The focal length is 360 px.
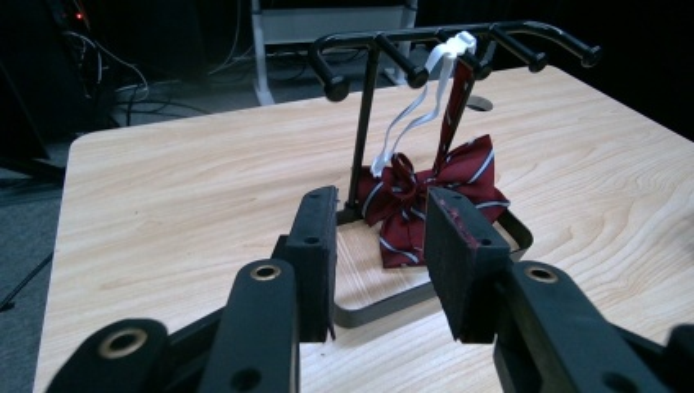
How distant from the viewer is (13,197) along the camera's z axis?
114.2 cm

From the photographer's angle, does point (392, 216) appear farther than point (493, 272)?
Yes

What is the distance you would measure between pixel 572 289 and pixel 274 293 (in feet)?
0.176

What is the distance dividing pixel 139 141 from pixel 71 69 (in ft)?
3.818

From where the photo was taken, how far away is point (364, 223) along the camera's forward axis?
1.137 ft

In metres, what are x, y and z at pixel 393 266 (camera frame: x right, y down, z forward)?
(0.040, 0.060, 0.309)

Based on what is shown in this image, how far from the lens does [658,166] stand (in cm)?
46.9

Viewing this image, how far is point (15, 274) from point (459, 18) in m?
2.511

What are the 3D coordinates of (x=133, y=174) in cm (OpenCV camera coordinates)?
(-23.3, -2.5, 38.5)

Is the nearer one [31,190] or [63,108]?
[31,190]

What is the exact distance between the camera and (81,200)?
1.157 ft

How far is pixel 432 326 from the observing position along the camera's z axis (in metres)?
0.288

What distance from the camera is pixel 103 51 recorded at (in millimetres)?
1570

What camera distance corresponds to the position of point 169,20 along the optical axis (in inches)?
56.21

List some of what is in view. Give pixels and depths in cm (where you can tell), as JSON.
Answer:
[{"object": "small black rack", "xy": [500, 36], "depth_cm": 23.9}, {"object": "dark red bow tie", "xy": [462, 169]}, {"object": "white strap", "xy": [437, 95]}]

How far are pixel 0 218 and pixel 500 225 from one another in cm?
141.5

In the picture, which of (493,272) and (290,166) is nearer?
(493,272)

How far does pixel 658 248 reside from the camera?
0.365 metres
